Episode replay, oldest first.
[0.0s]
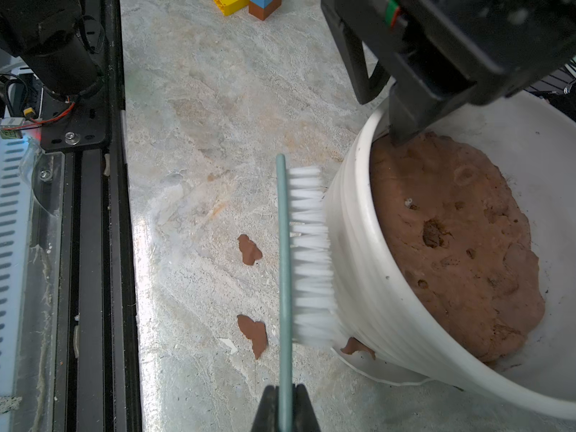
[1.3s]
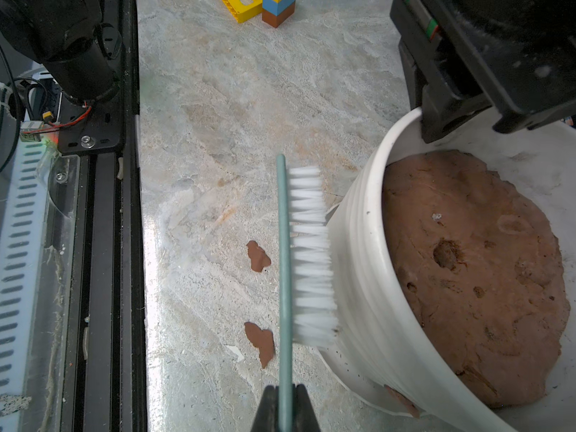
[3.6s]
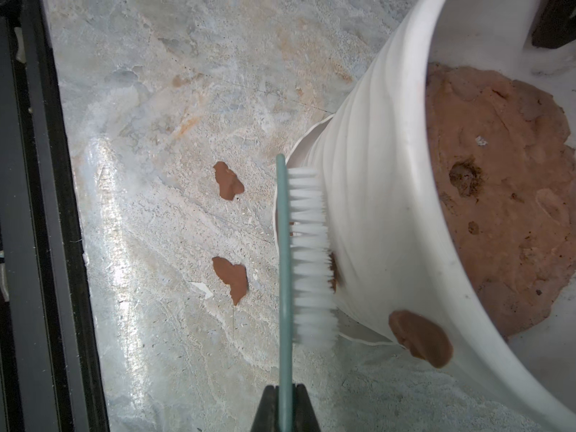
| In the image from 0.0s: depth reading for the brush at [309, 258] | 0.10 m. |
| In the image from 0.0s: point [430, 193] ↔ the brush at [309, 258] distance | 0.12 m. |
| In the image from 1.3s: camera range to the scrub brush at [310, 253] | 0.10 m. |
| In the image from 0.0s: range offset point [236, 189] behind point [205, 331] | 0.04 m. |
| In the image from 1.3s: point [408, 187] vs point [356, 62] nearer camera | Point [408, 187]. |
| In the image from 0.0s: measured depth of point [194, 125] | 0.29 m. |
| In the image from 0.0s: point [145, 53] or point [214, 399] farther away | Point [145, 53]. |
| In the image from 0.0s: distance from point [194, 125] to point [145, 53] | 0.11 m. |
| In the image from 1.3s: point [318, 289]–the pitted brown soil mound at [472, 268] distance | 0.12 m. |
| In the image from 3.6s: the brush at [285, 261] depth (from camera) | 0.09 m. |
